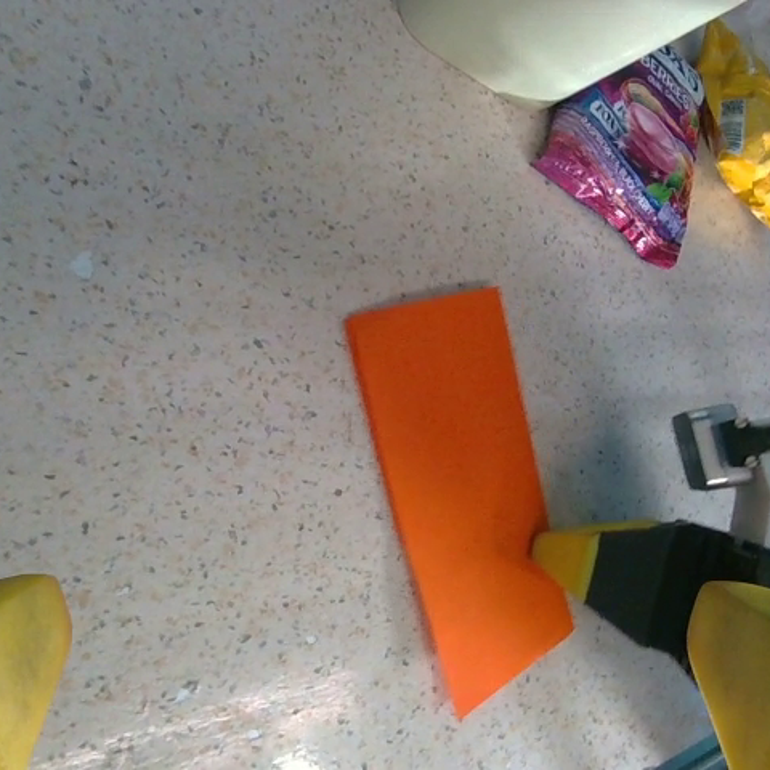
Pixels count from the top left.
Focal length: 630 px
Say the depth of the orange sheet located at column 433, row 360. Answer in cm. Somewhere near 31.3 centimeters.
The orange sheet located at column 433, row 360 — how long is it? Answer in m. Maybe 0.198 meters.
